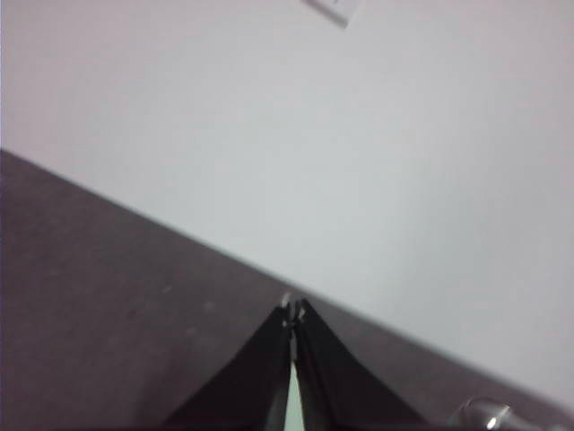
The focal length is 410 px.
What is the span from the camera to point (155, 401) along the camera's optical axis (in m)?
0.417

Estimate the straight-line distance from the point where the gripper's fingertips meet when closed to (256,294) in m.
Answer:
0.589

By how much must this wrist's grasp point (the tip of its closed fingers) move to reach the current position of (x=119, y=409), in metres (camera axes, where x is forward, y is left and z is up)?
(0.257, 0.165, -0.157)

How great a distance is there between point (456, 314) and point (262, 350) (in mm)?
895

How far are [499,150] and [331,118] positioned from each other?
0.326 metres

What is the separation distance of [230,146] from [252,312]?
0.293 metres

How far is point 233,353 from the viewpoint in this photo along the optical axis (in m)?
0.544

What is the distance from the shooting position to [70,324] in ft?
1.461

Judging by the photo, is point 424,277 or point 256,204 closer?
point 256,204

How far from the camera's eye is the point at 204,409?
71 mm

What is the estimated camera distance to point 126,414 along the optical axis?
38.9 centimetres

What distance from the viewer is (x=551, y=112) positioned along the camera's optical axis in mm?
755

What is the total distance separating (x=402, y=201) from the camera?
0.790 m

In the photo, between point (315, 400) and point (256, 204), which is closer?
point (315, 400)

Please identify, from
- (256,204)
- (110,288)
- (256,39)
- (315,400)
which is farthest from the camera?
(256,204)

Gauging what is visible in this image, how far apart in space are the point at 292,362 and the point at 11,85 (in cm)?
76.7

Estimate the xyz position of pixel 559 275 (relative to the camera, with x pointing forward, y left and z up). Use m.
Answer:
(0.872, -0.565, -0.126)

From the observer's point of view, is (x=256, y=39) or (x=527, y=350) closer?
(x=256, y=39)

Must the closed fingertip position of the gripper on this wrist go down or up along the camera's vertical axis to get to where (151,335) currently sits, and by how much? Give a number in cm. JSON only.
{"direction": "down", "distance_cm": 11.7}

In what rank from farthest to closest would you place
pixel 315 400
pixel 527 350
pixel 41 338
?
1. pixel 527 350
2. pixel 41 338
3. pixel 315 400

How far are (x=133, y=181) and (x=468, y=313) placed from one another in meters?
0.739

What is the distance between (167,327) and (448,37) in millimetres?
643

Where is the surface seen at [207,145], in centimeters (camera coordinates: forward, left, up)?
(72.5, 15.3, 12.5)

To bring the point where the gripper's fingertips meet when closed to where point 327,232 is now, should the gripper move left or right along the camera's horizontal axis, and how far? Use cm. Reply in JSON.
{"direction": "right", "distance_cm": 6.7}

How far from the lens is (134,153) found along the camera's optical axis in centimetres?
72.1

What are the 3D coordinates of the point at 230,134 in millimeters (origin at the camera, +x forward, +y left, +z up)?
(722, 111, 145)

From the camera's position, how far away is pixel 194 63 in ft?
2.237
